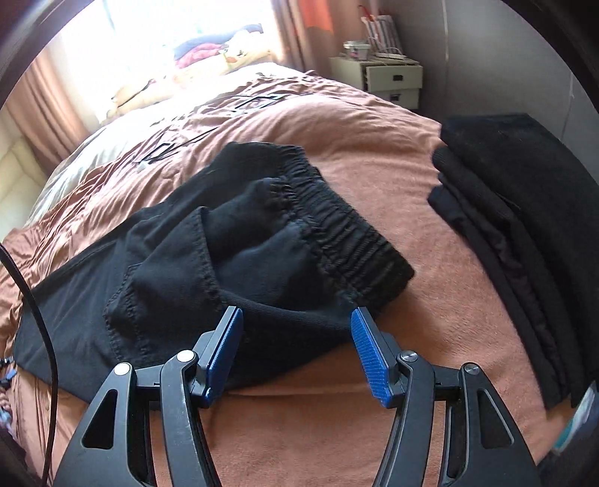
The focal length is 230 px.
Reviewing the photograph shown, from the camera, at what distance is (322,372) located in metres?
0.163

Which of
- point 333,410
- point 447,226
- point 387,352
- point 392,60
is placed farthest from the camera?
point 392,60

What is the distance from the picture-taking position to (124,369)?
60 millimetres

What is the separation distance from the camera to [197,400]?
6.0 centimetres

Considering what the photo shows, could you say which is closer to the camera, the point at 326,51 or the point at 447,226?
the point at 447,226

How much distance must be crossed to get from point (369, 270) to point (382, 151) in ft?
0.733

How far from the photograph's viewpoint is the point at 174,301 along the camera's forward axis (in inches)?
6.69

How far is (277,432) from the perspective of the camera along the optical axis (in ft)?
0.477

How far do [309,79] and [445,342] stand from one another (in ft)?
2.475

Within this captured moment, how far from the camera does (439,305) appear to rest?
0.176 m

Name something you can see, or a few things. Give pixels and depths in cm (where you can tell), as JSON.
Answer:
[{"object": "black denim pants", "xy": [210, 262]}, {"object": "brown fleece blanket", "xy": [374, 180], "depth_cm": 28.0}]

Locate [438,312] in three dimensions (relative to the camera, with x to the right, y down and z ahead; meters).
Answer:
(0.120, 0.051, 0.172)

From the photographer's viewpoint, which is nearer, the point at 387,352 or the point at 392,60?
the point at 387,352

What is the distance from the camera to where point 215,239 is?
8.06 inches

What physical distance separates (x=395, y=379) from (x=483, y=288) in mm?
175

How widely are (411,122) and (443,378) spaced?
1.390 ft

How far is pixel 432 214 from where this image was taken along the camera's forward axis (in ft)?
0.757

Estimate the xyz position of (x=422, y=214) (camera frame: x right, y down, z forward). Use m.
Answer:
(0.137, -0.041, 0.234)
